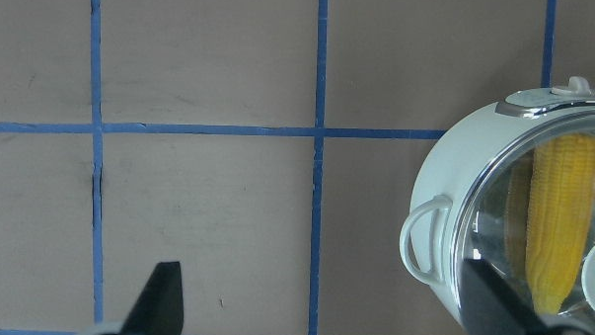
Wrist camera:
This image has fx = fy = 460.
In the pointing direction, the distance still to close between the jaws and the pot @ column 471, row 163 is 21.8 centimetres.
The arm's lateral step to align the jaws with the corn @ column 560, row 196 is 23.4 centimetres to the right.
Laterally, the pot @ column 471, row 163 lies away from the gripper tips by 14.4 centimetres to the right.
Projected onto the approach axis, the distance from the fingertips to the corn @ column 560, row 196 comes to 23.8 centimetres.
